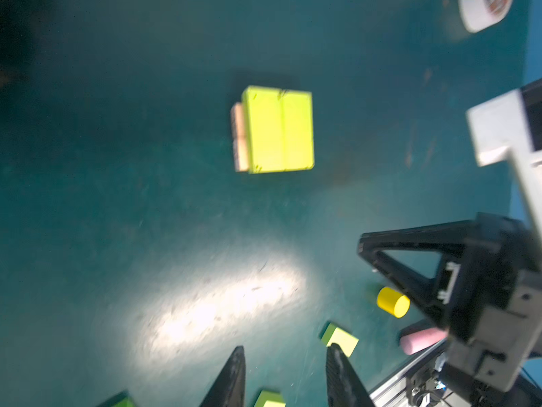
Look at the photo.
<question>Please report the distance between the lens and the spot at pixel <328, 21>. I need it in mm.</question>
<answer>Depth: 244 mm.</answer>
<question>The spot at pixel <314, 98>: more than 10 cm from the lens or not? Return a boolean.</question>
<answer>True</answer>
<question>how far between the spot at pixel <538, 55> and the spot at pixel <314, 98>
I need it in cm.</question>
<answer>Estimated: 50.4 cm.</answer>
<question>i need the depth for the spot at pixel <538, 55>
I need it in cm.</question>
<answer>Somewhere near 41.1 cm.</answer>
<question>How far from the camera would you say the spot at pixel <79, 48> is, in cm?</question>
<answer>Depth: 16.9 cm.</answer>
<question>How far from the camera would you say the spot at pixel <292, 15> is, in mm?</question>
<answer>The camera is 228 mm from the spot at pixel <292, 15>.</answer>
